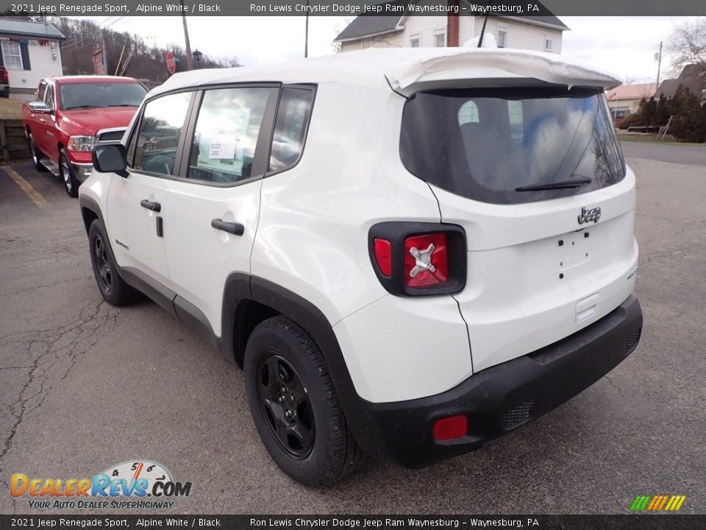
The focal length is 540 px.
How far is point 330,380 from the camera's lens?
217cm

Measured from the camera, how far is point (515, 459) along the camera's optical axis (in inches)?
105

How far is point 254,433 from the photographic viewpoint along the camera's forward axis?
2.94m

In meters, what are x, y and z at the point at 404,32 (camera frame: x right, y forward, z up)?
(3.27, 34.50, 14.84)

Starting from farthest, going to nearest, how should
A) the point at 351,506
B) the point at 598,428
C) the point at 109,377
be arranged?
the point at 109,377 > the point at 598,428 > the point at 351,506

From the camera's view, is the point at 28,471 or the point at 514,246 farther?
the point at 28,471

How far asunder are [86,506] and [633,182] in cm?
302

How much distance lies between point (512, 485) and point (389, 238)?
55.3 inches

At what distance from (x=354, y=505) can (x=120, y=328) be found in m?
2.77

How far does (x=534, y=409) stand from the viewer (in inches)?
83.5

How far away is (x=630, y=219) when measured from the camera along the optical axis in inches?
105

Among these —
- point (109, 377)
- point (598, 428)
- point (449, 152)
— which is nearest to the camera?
point (449, 152)

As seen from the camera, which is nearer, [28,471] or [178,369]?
[28,471]

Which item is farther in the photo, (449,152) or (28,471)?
(28,471)

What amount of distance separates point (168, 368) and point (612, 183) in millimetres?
2939

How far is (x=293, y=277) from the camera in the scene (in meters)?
2.19

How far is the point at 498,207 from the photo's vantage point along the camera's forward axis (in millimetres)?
1989

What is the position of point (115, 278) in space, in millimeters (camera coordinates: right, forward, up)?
(-1990, 4527, -114)

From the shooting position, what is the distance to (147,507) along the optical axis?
246 cm

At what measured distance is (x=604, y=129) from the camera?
8.36ft

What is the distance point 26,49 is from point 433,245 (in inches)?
1636

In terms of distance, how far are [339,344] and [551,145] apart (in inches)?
47.3

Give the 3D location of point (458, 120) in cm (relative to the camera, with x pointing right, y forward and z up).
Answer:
(40, 202, 54)
